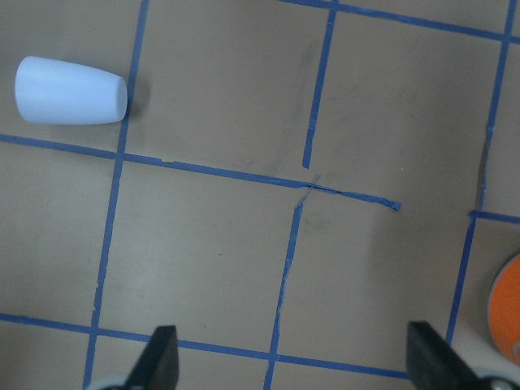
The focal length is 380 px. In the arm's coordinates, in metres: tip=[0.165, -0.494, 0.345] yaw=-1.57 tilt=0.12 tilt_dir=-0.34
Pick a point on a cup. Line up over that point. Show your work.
Cup: at (57, 93)
Going straight down, the gripper lands at: (263, 241)
Offset right in the image ≈ -0.232 m
Offset up in the image ≈ 0.181 m
Image right, in the arm's axes = (cos(yaw), sin(yaw)) = (cos(-1.57), sin(-1.57)) = (0.001, -1.000)
Image up, in the arm's axes = (-sin(yaw), cos(yaw)) = (1.000, 0.001)
Move = offset right * image right + offset up * image up = -0.232 * (0.001, -1.000) + 0.181 * (1.000, 0.001) = (0.181, 0.232) m
New position = tip + move = (0.165, -0.494) + (0.181, 0.232) = (0.346, -0.262) m
Length of the move = sqrt(0.181^2 + 0.232^2) = 0.294 m
Lined up already (within 0.02 m)? 0.294 >= 0.02, so no
